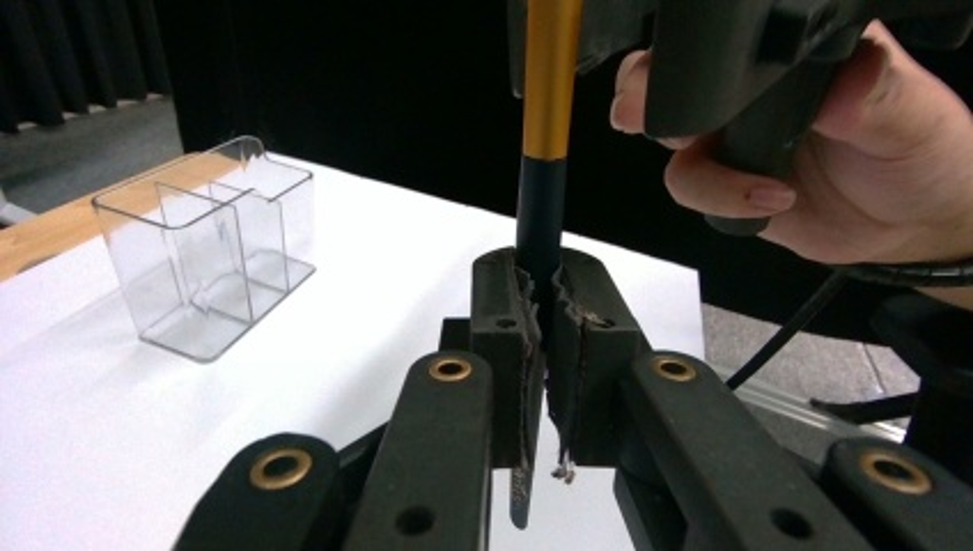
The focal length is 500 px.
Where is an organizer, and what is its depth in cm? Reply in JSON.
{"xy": [207, 223], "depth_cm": 28.3}
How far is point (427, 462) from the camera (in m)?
0.055
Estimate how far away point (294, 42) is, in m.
1.191
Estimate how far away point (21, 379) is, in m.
0.291
